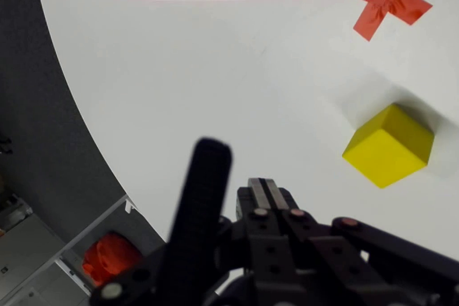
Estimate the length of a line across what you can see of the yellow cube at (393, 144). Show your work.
Physical size: about 6.7 cm
Endpoints: (367, 177), (414, 120)
Size in the image = sqrt((414 - 367)^2 + (177 - 120)^2) = 74 px
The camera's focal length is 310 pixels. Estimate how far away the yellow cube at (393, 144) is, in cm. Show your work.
Distance = focal length * physical size / size in the image = 310 * 6.7 / 74 = 28.1 cm
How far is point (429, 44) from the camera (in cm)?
25.1
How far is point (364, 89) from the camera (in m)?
0.300
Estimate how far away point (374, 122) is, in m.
0.291
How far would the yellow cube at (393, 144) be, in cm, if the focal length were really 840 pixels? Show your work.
Distance = focal length * physical size / size in the image = 840 * 6.7 / 74 = 76.1 cm
